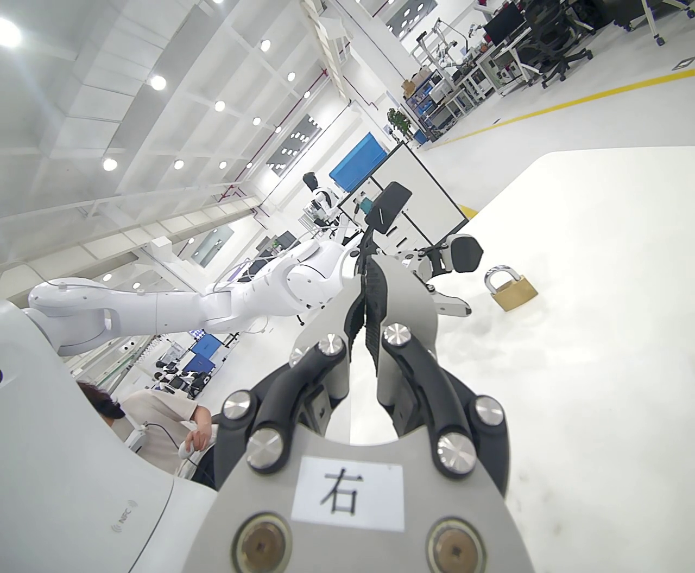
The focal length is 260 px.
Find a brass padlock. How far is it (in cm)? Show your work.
Pixel: (517, 291)
Edge pixels: (494, 299), (521, 275)
Span in the image = sqrt((521 - 494)^2 + (299 - 275)^2) = 36 px
Physical span: about 4.1 cm
Depth = focal length * physical span / span in the image = 260 * 4.1 / 36 = 29.6 cm
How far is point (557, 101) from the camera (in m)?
2.507
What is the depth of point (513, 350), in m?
0.279
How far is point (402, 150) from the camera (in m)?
1.939
